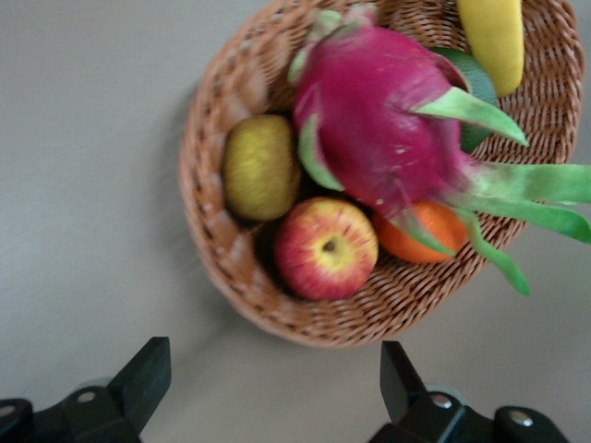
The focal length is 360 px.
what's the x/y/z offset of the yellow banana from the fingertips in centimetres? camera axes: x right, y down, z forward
(14.2, -20.0, 7.7)
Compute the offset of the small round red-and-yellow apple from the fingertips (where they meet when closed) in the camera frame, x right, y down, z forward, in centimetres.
(2.8, -5.3, 6.6)
